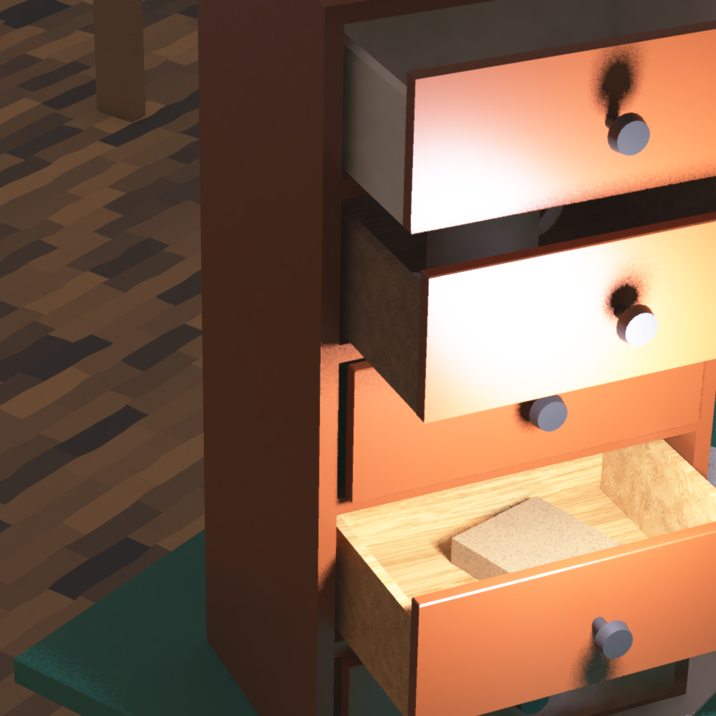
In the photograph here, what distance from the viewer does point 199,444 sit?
3.791m

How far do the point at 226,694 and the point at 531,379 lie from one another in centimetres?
49.6

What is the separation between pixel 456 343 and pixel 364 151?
0.461 feet

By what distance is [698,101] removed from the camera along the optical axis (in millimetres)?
1677

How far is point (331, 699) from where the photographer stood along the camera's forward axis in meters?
1.904

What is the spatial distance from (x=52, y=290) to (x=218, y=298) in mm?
2312

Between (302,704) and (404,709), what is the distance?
0.147 m

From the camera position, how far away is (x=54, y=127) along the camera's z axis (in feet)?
15.608

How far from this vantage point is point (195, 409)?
3878 millimetres

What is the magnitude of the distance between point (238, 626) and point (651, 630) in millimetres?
359

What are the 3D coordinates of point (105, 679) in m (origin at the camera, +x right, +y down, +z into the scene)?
(-0.202, 0.257, 2.070)

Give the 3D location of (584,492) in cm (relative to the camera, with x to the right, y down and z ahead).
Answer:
(18.0, 10.7, 205.7)

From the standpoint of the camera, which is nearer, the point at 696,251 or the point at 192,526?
the point at 696,251

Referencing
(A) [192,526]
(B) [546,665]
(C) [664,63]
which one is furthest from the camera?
(A) [192,526]

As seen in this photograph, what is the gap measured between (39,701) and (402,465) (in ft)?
5.044

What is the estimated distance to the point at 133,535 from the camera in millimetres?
3578

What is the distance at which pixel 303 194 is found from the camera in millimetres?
1726

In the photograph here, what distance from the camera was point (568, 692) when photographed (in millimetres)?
1988

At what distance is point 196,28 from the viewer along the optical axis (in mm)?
5180

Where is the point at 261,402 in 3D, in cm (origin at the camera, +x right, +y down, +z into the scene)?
(-7.0, 3.3, 188.2)

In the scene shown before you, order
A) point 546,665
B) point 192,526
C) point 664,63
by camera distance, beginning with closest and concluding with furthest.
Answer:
1. point 664,63
2. point 546,665
3. point 192,526

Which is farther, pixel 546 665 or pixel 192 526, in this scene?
pixel 192 526
